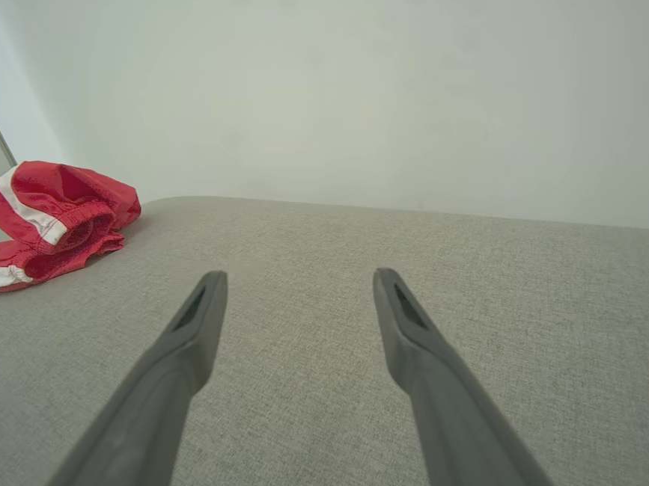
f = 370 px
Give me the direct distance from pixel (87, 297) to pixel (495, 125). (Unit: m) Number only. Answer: 0.529
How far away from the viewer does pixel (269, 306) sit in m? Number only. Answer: 0.277
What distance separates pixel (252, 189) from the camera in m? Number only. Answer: 0.755
